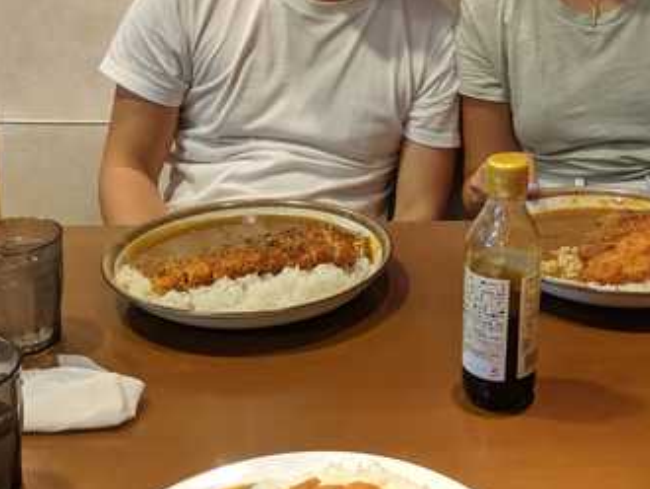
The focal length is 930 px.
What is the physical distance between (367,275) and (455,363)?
0.60 feet

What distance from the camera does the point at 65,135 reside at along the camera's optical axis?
223cm

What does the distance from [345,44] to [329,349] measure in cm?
86

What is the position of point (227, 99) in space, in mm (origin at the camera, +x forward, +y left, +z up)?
(1838, 189, 284)

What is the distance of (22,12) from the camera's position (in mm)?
2184

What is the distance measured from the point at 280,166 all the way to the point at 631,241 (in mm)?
797

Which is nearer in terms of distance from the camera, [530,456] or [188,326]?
[530,456]

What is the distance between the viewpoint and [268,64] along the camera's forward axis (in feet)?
5.97

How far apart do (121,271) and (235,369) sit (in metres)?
0.25

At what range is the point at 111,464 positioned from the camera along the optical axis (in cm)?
93

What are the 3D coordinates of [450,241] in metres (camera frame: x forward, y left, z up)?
(1.37, -0.19, 0.00)

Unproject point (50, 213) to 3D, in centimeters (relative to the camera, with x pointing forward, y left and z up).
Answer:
(228, 65, 7)

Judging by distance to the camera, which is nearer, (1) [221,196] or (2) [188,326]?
(2) [188,326]

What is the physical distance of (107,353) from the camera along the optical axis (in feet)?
3.68

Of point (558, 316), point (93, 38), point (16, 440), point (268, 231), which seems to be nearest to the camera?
point (16, 440)

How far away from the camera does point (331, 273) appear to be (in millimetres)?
1214

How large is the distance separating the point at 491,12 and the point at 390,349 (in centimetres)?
93

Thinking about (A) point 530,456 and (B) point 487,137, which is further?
(B) point 487,137

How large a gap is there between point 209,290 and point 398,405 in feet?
1.03

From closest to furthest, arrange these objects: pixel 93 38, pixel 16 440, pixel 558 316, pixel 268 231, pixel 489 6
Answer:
pixel 16 440 < pixel 558 316 < pixel 268 231 < pixel 489 6 < pixel 93 38

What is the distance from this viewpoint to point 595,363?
3.44 ft

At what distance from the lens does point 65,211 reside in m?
2.27

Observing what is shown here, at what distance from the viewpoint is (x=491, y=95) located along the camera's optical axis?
5.92ft
